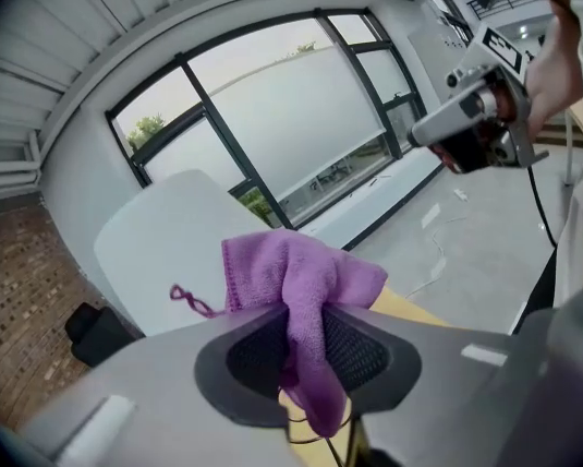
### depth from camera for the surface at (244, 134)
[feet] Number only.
4.4

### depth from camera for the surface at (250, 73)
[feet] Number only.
3.8

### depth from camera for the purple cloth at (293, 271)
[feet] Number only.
0.3

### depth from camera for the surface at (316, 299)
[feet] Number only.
0.3

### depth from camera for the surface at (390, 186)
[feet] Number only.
4.9

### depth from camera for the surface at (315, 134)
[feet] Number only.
4.9

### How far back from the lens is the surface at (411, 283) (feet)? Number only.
3.1

